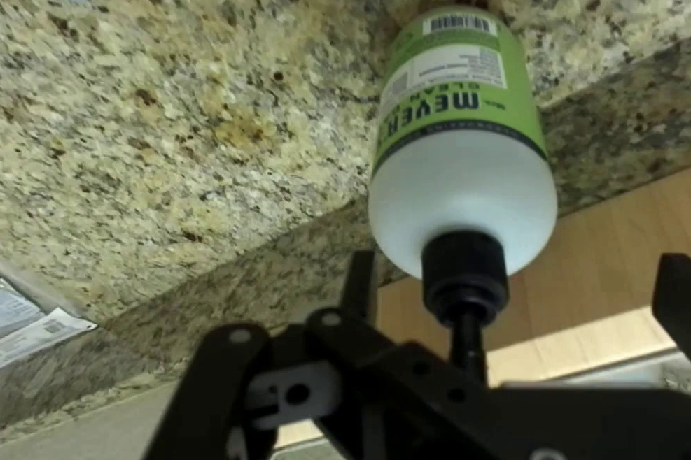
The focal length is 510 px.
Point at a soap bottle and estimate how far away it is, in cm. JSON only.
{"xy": [462, 166], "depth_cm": 15.8}
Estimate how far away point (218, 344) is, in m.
0.10
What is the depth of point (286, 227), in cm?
35.3
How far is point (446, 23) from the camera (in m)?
0.21
